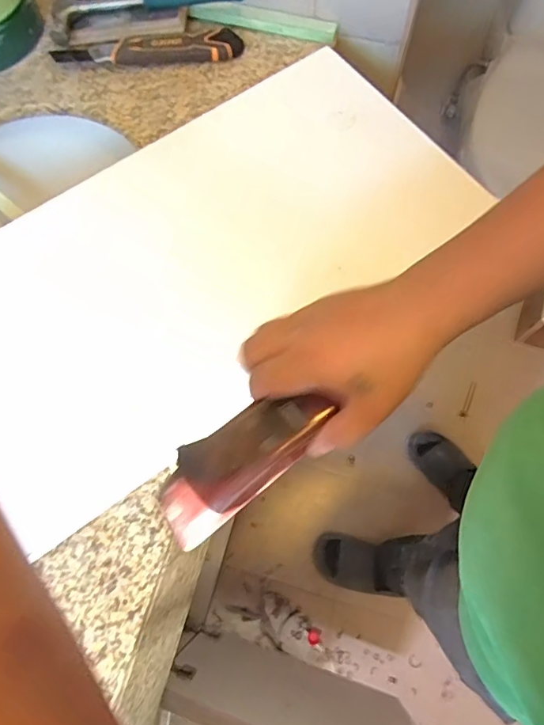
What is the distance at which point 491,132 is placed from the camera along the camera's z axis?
1.146m

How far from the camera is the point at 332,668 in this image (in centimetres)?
114.3

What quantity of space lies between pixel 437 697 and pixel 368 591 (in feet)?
0.919

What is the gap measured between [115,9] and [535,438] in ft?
2.311

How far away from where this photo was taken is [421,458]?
1283 mm

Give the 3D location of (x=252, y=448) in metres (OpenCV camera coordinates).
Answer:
(-0.013, 0.060, 0.331)

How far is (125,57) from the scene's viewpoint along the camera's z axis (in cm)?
62.3

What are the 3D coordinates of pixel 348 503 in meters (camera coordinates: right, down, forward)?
(0.219, 0.404, 1.360)

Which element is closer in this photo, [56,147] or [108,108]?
[108,108]

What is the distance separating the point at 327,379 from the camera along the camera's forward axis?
0.302 meters

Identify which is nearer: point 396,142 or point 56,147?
point 396,142

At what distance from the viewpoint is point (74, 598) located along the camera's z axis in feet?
1.358

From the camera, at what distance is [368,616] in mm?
1198

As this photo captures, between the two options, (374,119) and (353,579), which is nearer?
(374,119)

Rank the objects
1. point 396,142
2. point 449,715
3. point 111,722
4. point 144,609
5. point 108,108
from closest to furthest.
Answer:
1. point 111,722
2. point 144,609
3. point 396,142
4. point 108,108
5. point 449,715

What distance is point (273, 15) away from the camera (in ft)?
2.087

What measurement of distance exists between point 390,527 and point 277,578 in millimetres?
360

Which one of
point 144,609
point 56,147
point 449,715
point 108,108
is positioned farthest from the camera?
point 449,715

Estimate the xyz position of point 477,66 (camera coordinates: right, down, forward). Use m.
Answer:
(0.620, -0.893, 1.439)

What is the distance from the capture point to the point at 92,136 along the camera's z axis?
2.217 feet

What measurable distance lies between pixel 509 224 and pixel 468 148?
3.445ft

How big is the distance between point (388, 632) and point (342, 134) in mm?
1146

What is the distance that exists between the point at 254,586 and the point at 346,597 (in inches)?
9.43
